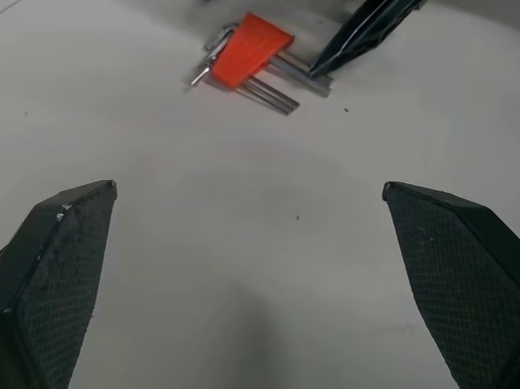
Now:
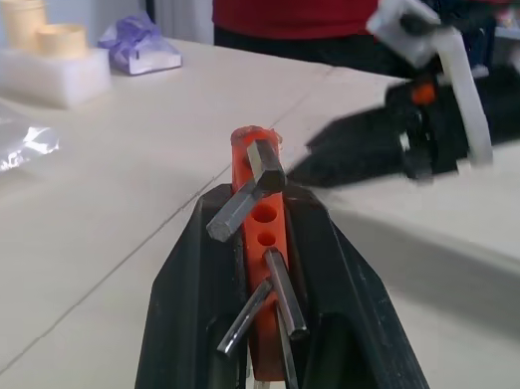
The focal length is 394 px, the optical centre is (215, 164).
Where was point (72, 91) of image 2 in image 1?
out of view
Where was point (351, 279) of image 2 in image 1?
on the gripper
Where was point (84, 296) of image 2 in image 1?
out of view
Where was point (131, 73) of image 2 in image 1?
out of view
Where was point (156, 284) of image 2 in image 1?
on the gripper
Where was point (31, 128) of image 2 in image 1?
out of view
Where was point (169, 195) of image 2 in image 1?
out of view
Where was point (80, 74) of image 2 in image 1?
out of view
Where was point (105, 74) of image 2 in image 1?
out of view
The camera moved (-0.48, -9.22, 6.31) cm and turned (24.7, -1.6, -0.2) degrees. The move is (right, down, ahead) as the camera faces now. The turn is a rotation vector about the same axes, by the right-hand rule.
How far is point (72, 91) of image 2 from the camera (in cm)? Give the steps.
In image 1: out of view, so can't triangulate
Estimated depth ≈ 45.0 cm
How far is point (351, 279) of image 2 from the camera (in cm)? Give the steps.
In image 1: it moves with the camera, so can't triangulate
Estimated depth ≈ 6.3 cm
